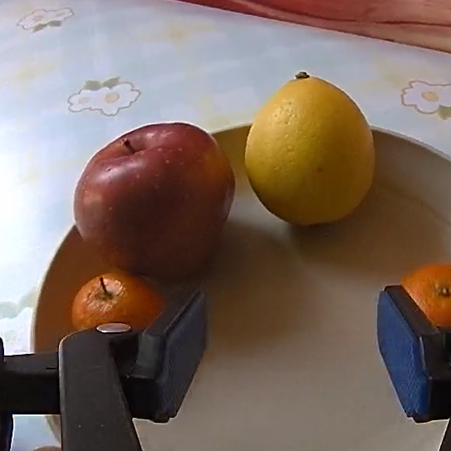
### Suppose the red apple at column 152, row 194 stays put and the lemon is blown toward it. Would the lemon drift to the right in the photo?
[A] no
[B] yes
A

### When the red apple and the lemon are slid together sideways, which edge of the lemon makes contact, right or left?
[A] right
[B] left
B

